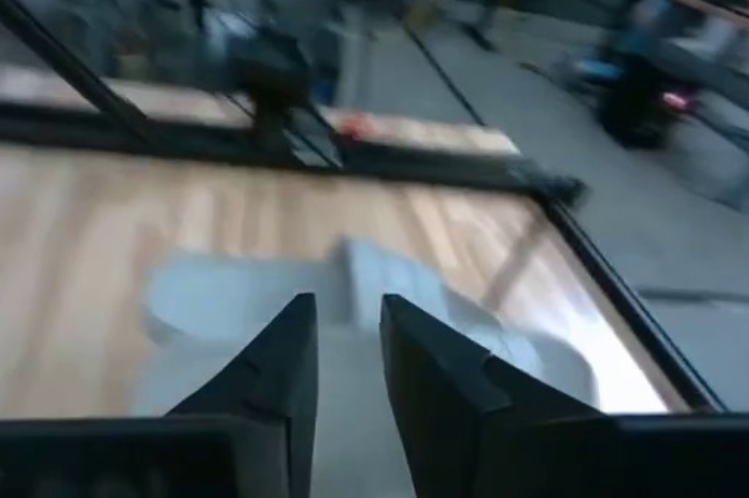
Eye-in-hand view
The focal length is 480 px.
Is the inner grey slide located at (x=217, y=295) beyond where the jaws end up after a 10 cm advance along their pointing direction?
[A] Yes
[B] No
A
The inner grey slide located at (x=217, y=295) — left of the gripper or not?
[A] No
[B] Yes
B
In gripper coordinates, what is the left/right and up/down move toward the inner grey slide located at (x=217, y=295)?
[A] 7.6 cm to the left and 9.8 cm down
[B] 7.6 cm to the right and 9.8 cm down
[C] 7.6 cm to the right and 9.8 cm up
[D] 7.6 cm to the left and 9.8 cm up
A
